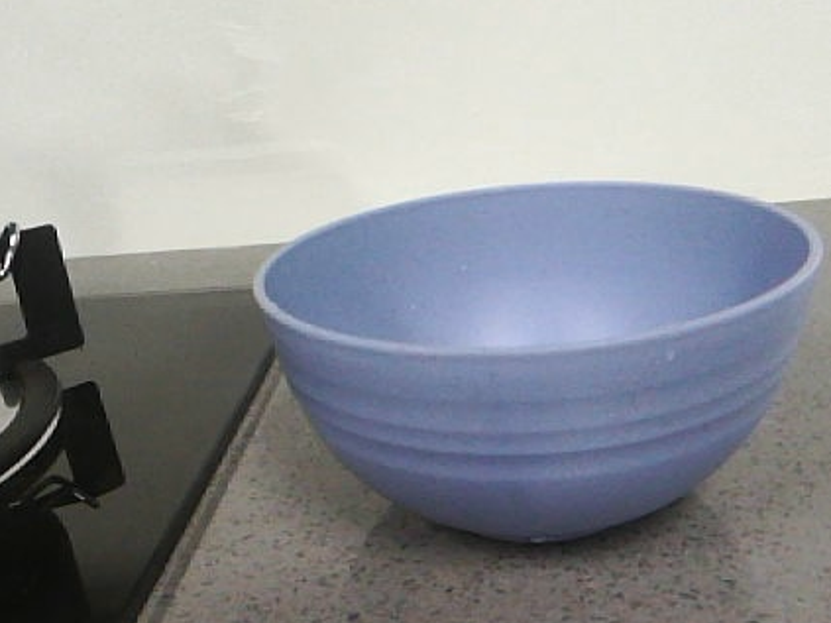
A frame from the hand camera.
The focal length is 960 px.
**Question:** Would the bowl seen at <529, 362> make it through a 8 centimeters-wide passage? (yes/no)
**Answer:** No

**Question:** i need the depth for the bowl seen at <529, 362>
Use centimetres.
**Answer:** 19.7

